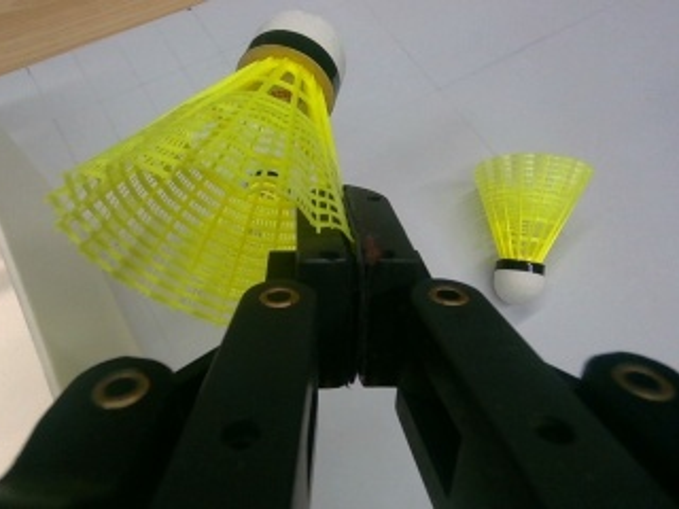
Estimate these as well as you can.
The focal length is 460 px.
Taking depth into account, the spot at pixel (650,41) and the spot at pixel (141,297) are 0.427 m apart.
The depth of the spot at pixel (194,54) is 0.322 m.
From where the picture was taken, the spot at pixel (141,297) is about 0.253 m away.
